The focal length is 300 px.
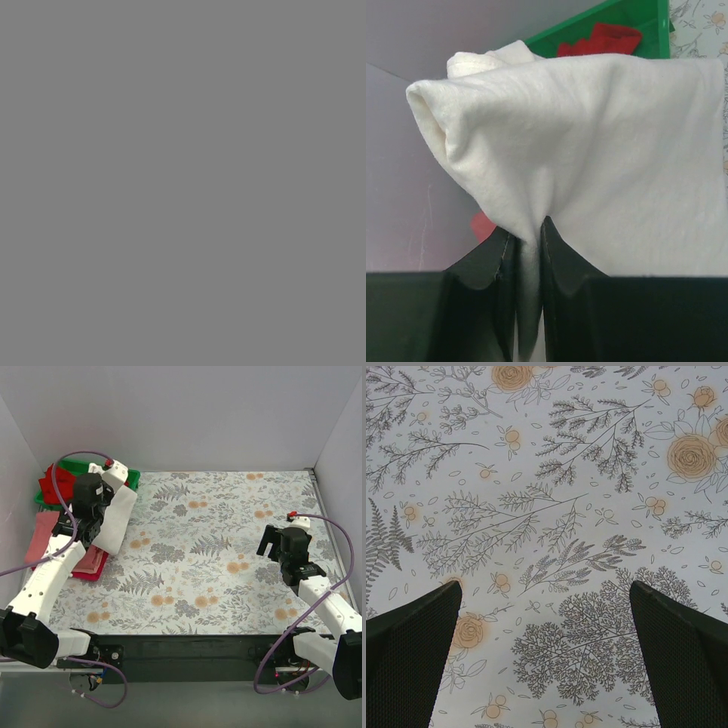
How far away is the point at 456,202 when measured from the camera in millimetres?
539

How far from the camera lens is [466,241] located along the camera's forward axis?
0.53 meters

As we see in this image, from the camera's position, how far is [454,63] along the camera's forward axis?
142 millimetres

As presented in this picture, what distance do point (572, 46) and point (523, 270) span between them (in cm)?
45.3

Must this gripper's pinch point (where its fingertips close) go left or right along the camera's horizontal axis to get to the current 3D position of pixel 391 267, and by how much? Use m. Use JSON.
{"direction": "left", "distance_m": 0.212}

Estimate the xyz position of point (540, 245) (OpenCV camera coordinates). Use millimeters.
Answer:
(-3, 24, 112)

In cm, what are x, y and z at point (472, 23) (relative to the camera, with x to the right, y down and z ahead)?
(-12.0, -25.1, 46.4)

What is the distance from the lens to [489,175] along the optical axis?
109mm

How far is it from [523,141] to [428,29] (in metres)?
0.43

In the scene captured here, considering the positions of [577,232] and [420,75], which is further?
[420,75]

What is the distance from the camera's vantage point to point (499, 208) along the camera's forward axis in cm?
10.8

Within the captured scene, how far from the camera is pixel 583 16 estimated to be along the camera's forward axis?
443 millimetres

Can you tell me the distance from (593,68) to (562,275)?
11.7cm

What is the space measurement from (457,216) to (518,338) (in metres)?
0.45

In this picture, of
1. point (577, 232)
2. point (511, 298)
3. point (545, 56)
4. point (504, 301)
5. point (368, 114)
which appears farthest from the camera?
point (545, 56)

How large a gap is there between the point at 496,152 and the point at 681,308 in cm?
9.6

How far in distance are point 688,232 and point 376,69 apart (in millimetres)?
546

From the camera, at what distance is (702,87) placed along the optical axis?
188 millimetres

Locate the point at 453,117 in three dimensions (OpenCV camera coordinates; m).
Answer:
(-0.034, -0.023, 0.104)

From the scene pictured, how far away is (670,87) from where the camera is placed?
17.5 centimetres

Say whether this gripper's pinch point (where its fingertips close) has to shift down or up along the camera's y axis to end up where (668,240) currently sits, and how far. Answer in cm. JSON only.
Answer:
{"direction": "down", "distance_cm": 1.9}

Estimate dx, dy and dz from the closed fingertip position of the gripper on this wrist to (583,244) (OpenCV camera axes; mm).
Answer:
(30, 16, 14)

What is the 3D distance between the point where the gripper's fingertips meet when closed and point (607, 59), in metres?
0.09

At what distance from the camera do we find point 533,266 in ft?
0.37

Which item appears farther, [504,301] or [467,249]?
[467,249]

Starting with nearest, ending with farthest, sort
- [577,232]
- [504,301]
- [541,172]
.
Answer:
[504,301]
[541,172]
[577,232]

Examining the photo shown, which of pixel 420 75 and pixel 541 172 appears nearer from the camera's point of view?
pixel 541 172
